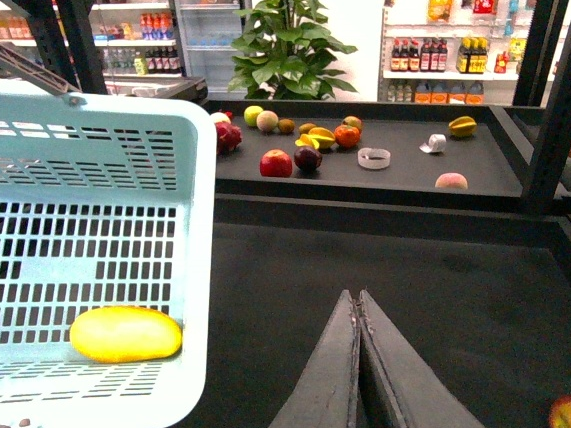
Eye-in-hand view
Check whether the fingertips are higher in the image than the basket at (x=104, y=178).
no
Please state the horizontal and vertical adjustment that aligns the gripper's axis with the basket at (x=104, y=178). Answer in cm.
25.3 to the left / 13.0 down
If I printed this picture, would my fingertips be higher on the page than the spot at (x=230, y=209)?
no
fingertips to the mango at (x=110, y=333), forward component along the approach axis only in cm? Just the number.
21.8
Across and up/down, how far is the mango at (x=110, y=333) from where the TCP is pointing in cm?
22.0 to the left / 24.9 down
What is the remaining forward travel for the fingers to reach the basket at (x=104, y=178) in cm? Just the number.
34.5
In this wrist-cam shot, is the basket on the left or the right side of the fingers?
left
